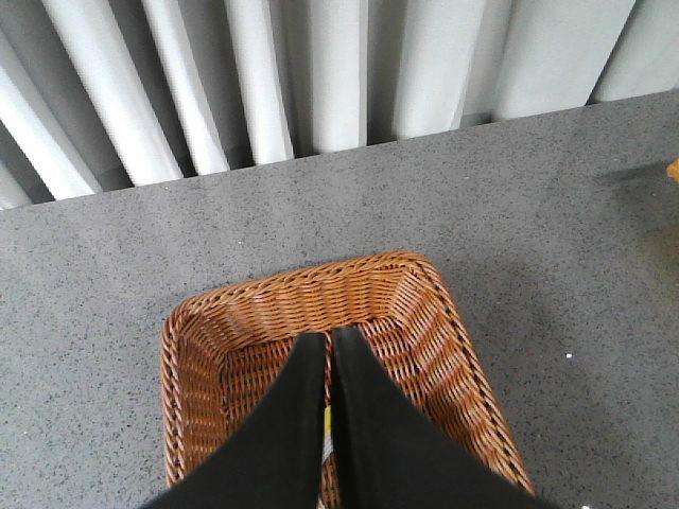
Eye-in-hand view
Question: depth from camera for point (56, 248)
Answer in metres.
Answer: 0.569m

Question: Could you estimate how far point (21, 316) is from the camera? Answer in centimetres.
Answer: 52.1cm

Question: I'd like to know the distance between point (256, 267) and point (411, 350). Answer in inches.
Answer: 7.3in

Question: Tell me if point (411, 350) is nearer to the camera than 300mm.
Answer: no

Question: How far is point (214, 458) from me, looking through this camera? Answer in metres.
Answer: 0.067m

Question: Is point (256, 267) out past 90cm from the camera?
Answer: no

